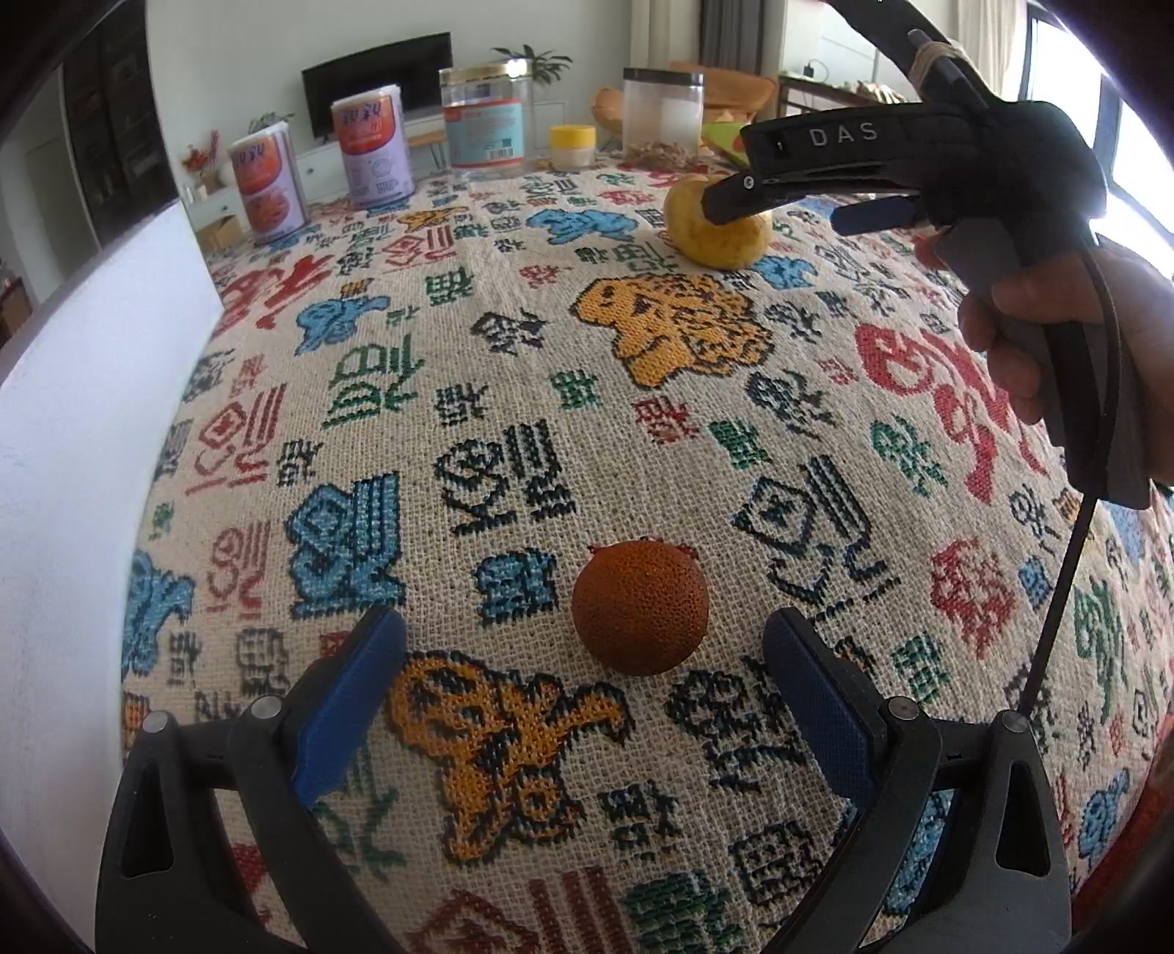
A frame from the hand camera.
Reading the photo as a north-up map, which of the yellow fruit at (739, 243) or the small brown fruit at (642, 594) would you reach first when walking in from its southern edge?
the small brown fruit
A list sorted from nearest to farthest from the camera puts the small brown fruit at (642, 594) before the yellow fruit at (739, 243). Is that order wrong or correct?
correct
If a sensor reports each object's distance from the lens in meters, which reading would be higher, the yellow fruit at (739, 243) or the small brown fruit at (642, 594)?
the yellow fruit
